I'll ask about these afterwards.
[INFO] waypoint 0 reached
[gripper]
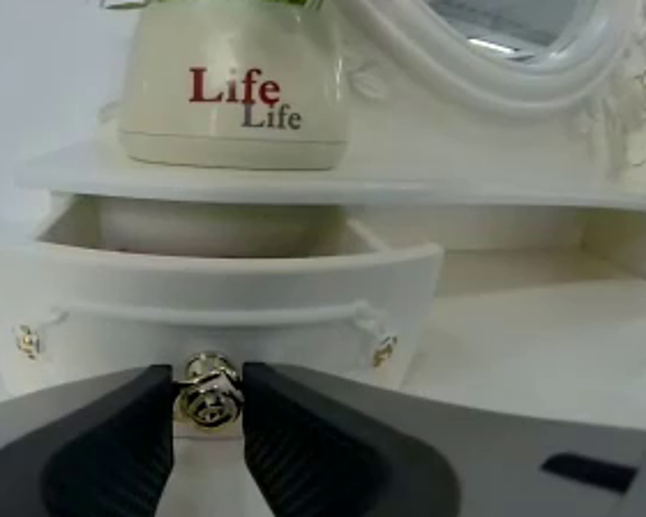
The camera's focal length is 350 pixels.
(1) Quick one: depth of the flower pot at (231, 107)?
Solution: Approximately 5.2 in
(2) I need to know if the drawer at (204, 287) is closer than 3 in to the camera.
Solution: No
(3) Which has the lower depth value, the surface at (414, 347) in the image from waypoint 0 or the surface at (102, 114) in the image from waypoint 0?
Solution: The surface at (414, 347) in the image from waypoint 0
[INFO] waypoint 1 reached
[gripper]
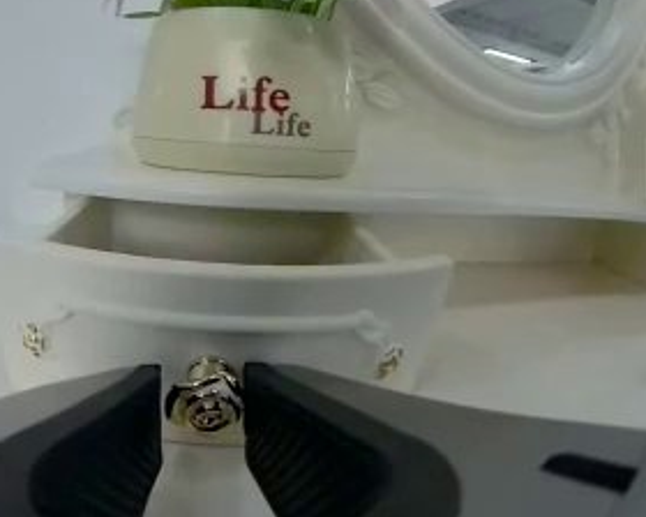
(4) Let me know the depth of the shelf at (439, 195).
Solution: Approximately 7.3 in
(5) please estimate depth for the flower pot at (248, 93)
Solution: Approximately 5.3 in
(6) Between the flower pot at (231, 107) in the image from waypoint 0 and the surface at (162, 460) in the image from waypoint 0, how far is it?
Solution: Approximately 5.2 in
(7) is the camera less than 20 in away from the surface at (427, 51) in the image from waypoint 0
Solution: Yes
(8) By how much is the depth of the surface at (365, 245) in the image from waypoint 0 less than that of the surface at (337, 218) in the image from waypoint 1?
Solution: 1.1 in
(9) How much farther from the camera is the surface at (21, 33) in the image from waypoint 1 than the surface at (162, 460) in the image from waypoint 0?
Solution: 3.6 in
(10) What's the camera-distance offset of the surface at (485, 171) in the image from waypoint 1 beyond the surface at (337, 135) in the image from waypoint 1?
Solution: Approximately 6.8 in
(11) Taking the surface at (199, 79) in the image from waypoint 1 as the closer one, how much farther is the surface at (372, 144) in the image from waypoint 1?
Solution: Approximately 6.4 in
